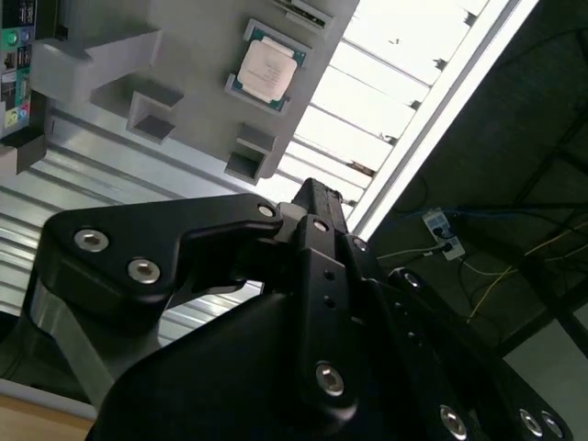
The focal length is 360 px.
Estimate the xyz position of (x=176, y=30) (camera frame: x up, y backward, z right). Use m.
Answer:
(0.162, -0.311, -0.100)

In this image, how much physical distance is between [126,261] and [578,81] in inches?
55.47

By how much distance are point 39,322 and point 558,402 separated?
1892mm

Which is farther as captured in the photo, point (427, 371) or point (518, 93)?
point (518, 93)

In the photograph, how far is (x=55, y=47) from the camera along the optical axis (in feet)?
0.641

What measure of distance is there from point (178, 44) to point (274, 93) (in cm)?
9.4

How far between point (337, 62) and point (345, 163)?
0.100 m

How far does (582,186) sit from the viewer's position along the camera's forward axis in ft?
4.059

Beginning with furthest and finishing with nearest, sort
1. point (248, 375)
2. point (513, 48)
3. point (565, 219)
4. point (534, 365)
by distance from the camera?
point (534, 365)
point (565, 219)
point (513, 48)
point (248, 375)

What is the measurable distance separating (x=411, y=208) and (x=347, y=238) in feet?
4.182

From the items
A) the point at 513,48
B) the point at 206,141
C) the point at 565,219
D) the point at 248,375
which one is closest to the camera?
the point at 248,375

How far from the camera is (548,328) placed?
1.581 metres

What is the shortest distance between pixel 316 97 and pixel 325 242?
0.853ft

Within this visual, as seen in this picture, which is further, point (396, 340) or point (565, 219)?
point (565, 219)

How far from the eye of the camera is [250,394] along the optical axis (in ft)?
0.202

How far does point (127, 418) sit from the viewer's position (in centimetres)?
5.0

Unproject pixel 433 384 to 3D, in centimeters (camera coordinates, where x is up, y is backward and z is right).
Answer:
(-3.4, -7.3, 2.8)

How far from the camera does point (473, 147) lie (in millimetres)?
1196

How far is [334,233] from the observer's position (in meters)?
0.130

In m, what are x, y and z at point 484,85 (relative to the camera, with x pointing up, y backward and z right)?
(0.405, -1.099, 0.586)

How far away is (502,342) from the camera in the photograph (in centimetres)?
170.0

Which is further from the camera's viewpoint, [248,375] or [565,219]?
[565,219]

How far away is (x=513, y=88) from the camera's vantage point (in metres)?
1.098
